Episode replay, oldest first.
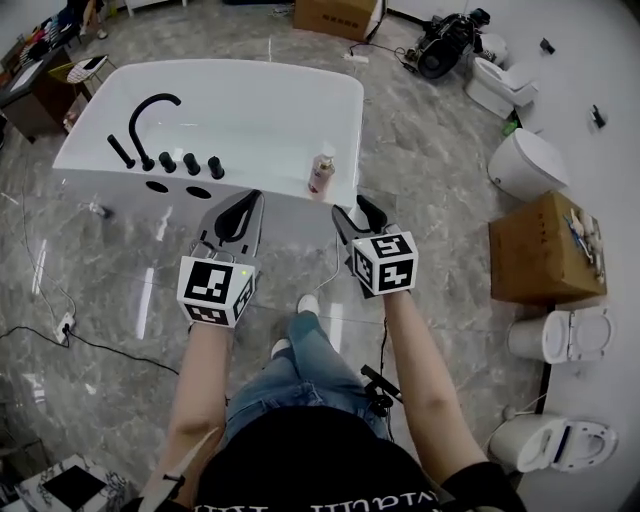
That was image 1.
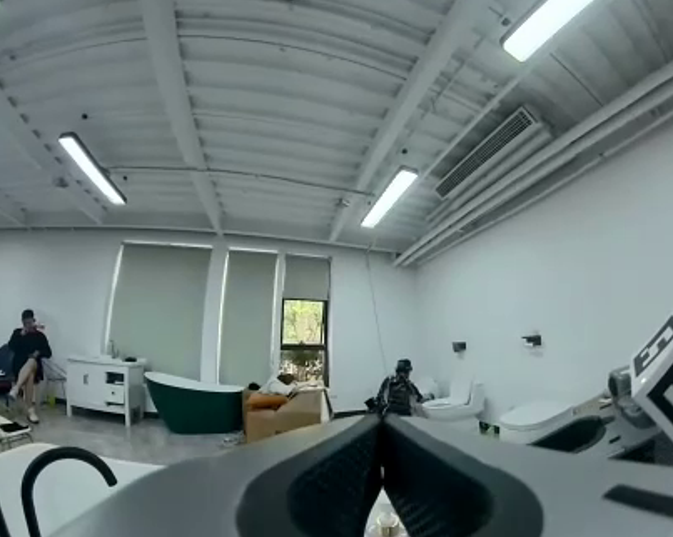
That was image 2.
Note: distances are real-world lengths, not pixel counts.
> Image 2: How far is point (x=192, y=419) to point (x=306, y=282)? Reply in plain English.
Best guess: 2.43 m.
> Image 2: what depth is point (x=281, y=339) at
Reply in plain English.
Close to 3.66 m.
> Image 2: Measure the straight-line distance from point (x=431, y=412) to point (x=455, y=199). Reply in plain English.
Looks like 2.36 m.
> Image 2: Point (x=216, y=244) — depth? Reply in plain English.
Looks like 3.70 m.
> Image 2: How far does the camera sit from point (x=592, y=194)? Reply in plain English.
1.48 m, roughly.
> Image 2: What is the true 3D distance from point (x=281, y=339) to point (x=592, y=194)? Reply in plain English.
The distance is about 4.06 m.
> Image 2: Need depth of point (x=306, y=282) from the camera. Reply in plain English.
Somewhere near 3.97 m.
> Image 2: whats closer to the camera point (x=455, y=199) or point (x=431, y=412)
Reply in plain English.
I'd say point (x=431, y=412).
